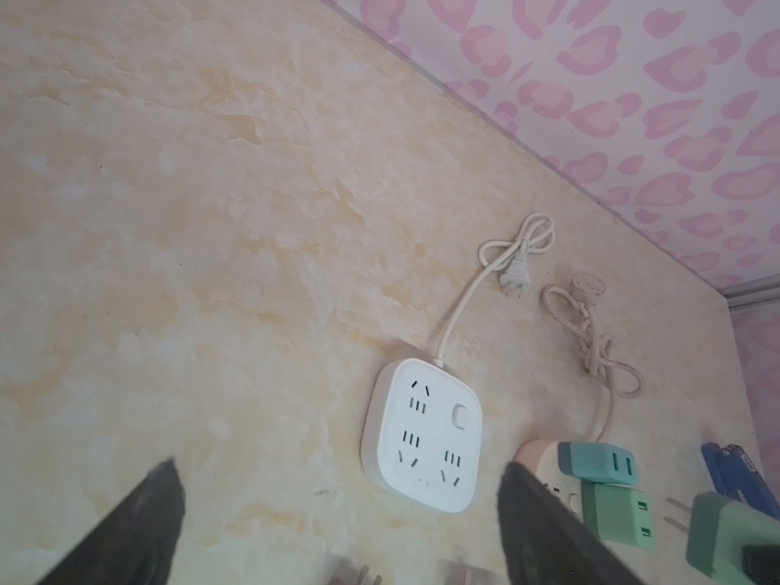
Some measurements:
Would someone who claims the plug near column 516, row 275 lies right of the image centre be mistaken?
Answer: No.
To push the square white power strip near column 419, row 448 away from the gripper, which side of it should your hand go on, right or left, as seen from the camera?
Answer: Left.
